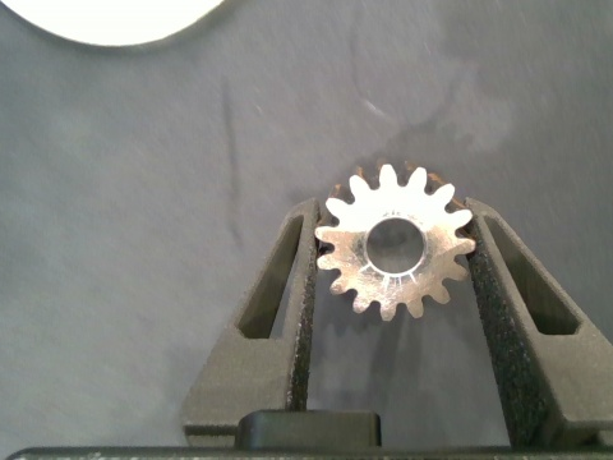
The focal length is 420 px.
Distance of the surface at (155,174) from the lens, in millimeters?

178 millimetres

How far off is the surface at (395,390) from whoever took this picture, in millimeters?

168 millimetres

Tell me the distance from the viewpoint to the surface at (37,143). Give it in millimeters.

186 millimetres

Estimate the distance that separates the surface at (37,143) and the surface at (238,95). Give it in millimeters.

89 millimetres

